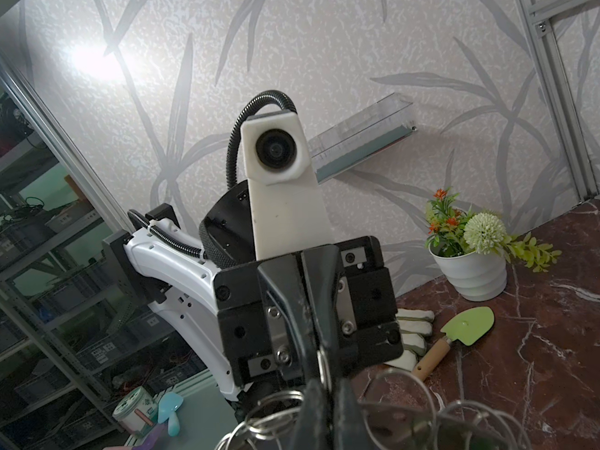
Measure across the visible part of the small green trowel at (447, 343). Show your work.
True size ≈ 18.6 cm
Edges: (412, 373), (490, 308)
Size in pixels = sqrt((490 - 412)^2 + (373 - 308)^2) = 102 px
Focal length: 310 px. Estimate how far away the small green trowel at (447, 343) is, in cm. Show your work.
Depth = focal length * true size / size in pixels = 310 * 18.6 / 102 = 56.5 cm
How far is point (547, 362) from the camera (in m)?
0.443
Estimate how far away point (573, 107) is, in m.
0.663
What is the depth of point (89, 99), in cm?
71.2
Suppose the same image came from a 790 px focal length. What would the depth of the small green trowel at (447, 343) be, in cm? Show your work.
Depth = focal length * true size / size in pixels = 790 * 18.6 / 102 = 144.1 cm
